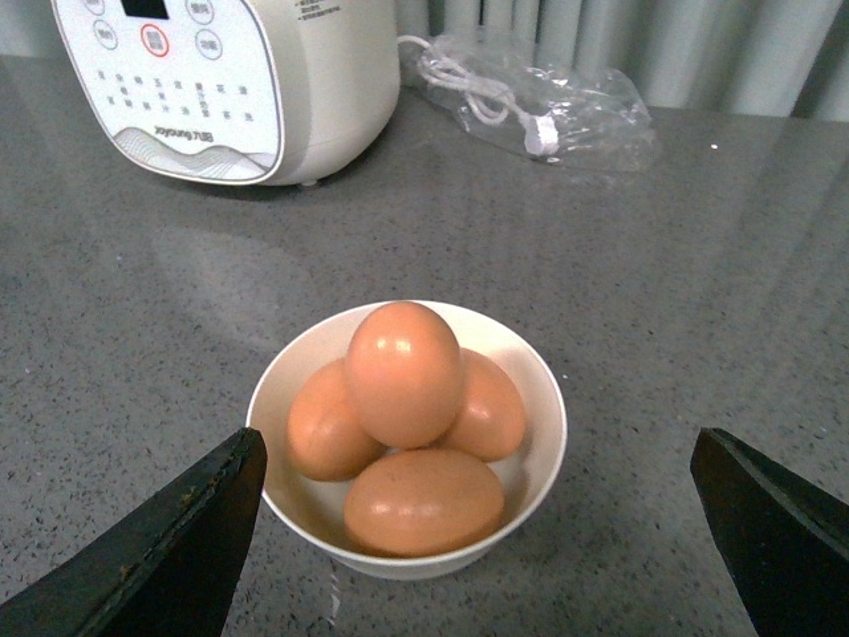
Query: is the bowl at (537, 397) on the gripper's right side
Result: yep
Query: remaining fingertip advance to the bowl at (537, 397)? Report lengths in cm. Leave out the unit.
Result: 9.1
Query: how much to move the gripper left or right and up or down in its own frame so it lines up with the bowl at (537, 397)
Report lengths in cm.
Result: right: 3.6; down: 6.0
